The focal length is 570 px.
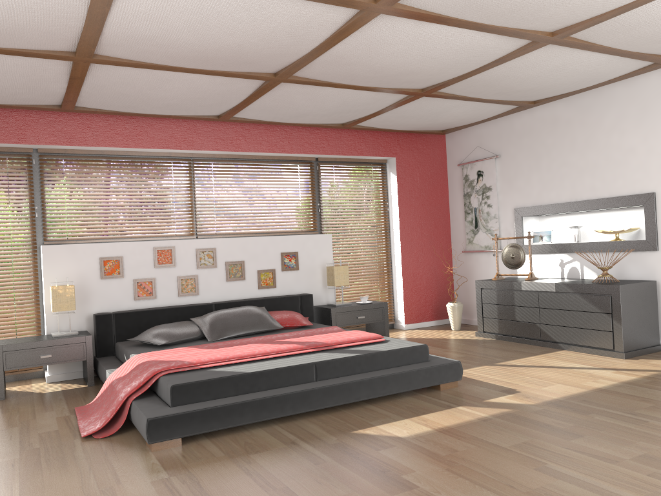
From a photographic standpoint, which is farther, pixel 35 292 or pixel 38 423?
pixel 35 292

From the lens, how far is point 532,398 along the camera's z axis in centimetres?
368

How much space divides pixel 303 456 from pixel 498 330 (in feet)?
11.8

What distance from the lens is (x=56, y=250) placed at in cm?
506

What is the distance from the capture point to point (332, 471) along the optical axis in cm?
266

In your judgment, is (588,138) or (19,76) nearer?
(19,76)

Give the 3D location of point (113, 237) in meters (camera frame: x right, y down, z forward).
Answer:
(-2.11, -0.10, 5.55)

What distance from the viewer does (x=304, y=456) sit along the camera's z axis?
2879 millimetres

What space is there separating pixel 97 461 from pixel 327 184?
4340mm

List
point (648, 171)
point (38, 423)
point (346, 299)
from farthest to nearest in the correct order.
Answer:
point (346, 299) → point (648, 171) → point (38, 423)

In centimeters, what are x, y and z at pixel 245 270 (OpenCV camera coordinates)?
(-87, 23, 590)

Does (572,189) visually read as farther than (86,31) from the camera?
Yes

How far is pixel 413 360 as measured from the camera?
4.06 m

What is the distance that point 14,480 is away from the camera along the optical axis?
2.76 m

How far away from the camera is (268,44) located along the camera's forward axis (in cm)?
357

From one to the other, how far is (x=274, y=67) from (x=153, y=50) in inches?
35.5

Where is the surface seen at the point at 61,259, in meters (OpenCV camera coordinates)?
(-2.39, 0.10, 5.08)

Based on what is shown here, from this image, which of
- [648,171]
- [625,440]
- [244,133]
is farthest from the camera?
[244,133]

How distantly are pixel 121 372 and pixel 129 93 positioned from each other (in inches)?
84.3

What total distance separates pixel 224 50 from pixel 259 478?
2.53m

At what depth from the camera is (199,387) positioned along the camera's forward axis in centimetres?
332

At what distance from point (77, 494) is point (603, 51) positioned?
4.33 m

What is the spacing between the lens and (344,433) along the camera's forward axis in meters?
3.21
